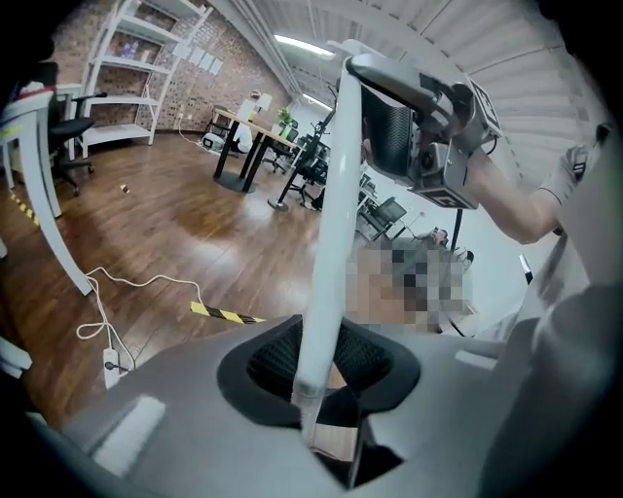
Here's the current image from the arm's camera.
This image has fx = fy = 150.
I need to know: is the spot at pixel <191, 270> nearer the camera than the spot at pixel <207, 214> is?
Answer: yes
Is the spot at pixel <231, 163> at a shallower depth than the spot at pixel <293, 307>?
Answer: no
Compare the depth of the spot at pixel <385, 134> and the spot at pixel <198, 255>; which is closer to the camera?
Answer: the spot at pixel <385, 134>
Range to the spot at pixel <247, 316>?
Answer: 71.0 cm
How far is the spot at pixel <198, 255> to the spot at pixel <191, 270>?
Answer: 12.5 cm
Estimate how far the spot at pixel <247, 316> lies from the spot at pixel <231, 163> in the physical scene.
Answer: 243.5 cm
